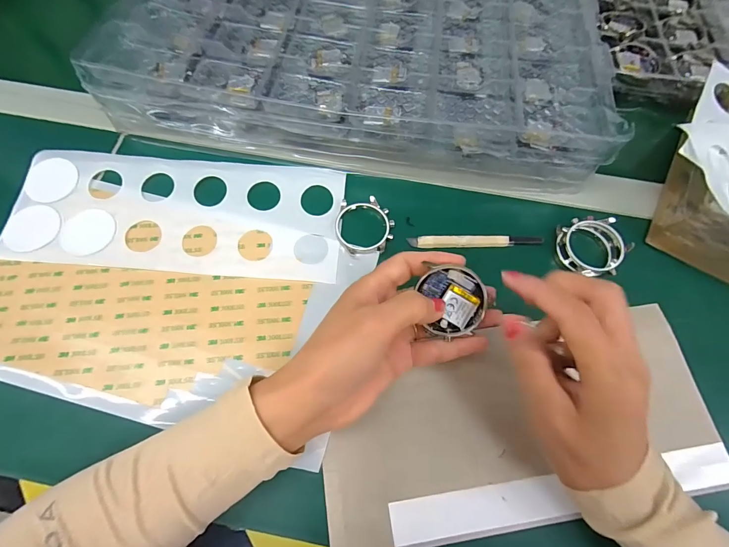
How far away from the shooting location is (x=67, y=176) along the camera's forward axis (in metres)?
0.317

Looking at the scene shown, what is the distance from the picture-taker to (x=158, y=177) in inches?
12.55

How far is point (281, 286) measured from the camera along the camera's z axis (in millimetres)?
285

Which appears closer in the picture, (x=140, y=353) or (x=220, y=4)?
(x=140, y=353)

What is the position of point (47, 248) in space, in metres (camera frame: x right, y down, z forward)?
(-0.262, -0.021, 0.295)

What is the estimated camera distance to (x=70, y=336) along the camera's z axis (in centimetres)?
26.8

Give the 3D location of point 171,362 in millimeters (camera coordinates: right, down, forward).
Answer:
(-142, 65, 262)

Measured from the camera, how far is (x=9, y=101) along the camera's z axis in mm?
414

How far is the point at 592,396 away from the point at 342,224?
0.211 m

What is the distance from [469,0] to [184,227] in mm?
382

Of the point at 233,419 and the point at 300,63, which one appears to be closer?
the point at 233,419

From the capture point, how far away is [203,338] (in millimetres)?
270

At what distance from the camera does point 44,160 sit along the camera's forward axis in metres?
0.320

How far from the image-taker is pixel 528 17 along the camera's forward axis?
382 mm

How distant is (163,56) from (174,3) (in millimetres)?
74

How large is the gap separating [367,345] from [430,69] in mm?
281

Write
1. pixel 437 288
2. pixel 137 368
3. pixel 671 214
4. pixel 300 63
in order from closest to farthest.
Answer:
pixel 437 288 → pixel 137 368 → pixel 671 214 → pixel 300 63

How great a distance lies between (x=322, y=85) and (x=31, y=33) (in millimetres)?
515

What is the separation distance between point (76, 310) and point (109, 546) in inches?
6.88

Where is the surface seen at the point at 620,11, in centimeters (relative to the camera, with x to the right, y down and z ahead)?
(28.6, -29.2, 39.8)

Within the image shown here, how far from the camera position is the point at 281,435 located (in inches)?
7.55

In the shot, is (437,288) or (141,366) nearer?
(437,288)

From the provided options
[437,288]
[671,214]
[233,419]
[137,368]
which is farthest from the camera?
[671,214]
